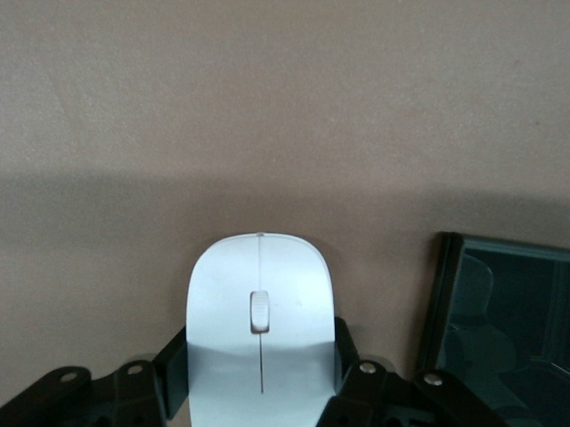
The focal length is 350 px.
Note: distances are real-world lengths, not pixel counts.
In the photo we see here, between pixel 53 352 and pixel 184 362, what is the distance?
6.6 cm

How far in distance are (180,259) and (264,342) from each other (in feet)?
0.161

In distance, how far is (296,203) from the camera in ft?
0.464

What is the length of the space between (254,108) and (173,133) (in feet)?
0.111

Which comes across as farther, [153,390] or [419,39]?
[419,39]

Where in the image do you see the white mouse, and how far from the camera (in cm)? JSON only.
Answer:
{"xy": [258, 285], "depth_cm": 13.1}

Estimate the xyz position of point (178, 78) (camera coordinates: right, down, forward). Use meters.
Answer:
(-0.043, -0.054, 0.134)

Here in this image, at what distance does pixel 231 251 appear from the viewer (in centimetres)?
13.2

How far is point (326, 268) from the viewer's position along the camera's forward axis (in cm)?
13.4

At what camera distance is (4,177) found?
13.8cm

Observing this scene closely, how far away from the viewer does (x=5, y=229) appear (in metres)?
0.141

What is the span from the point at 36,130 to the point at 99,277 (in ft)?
0.209

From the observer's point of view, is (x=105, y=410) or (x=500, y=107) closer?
(x=105, y=410)

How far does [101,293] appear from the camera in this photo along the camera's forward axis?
0.145 meters

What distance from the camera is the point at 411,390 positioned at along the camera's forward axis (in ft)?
0.359

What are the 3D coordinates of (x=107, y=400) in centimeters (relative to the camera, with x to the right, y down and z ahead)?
(-5.5, 5.6, 10.5)

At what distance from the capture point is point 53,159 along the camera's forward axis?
13.7 cm
